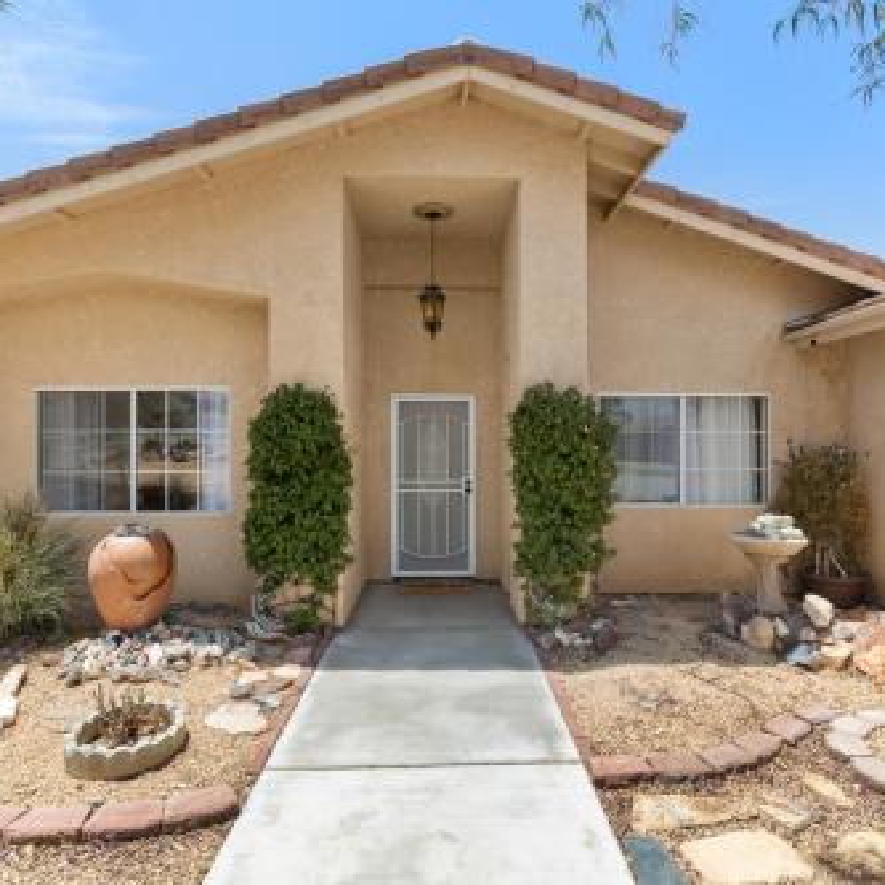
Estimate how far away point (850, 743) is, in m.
5.191
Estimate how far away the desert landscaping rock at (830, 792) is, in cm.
466.0
